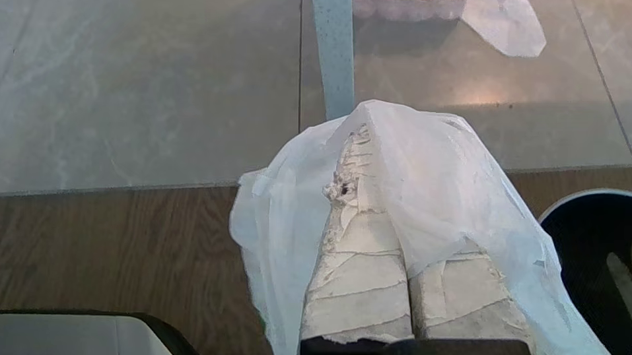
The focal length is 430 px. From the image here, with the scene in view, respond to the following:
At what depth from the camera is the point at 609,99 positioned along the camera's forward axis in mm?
792

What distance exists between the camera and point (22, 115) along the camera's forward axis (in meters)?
0.88

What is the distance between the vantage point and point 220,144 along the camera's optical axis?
2.658 ft

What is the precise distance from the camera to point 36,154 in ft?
2.73

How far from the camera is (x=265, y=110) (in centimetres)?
83.6

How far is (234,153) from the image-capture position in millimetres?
801

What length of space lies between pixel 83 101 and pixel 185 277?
1.420 feet

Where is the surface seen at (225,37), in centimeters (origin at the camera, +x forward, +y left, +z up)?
(92.5, 19.4, 30.2)

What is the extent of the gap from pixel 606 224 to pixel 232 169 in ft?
1.92

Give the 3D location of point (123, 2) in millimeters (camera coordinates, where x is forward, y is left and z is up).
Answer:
(993, 438, 400)

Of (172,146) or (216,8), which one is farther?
(216,8)

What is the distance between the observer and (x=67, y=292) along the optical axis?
72.1 cm

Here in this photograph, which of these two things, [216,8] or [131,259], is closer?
[131,259]

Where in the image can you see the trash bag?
[456, 186]

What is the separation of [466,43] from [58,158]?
835 millimetres

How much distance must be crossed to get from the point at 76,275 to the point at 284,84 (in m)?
0.49

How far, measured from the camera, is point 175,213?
76.1 cm
